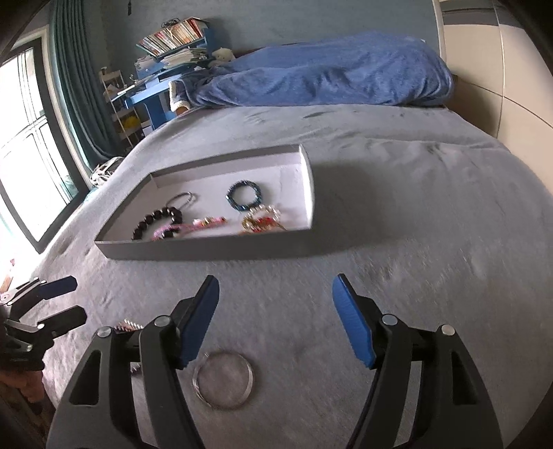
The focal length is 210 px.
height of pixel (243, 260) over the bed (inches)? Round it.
0
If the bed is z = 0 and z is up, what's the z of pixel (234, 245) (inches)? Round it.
1
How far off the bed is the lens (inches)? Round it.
6
